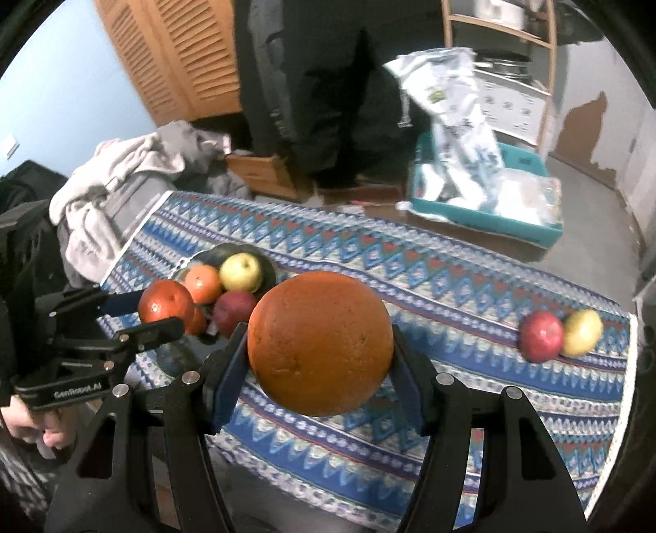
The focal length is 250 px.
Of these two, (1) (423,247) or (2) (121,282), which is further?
(2) (121,282)

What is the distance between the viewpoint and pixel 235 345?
9.3 centimetres

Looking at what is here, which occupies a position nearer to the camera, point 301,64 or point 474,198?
point 301,64

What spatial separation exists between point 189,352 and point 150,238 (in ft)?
1.12

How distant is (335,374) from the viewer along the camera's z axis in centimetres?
8.0

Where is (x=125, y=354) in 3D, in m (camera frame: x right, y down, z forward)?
(-0.117, 0.054, 0.114)

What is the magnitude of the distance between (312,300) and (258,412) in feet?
0.86

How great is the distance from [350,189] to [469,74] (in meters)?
0.54

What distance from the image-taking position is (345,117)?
533 millimetres

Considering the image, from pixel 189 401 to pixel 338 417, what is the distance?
0.25 m

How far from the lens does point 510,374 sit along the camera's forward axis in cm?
24.4

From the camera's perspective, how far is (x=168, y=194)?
23.78 inches

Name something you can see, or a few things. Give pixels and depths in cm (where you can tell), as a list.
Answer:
- patterned tabletop [451,295]: 31.9 cm
- loose red apple [540,335]
- loose yellow apple [581,332]
- plate [269,269]: 36.1 cm

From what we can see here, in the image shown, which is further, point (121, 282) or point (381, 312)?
point (121, 282)

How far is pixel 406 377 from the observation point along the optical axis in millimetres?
79

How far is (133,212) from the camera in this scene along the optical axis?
0.56m

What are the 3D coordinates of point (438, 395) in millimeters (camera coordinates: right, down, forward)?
(39, 41, 66)

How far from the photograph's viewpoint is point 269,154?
0.68m
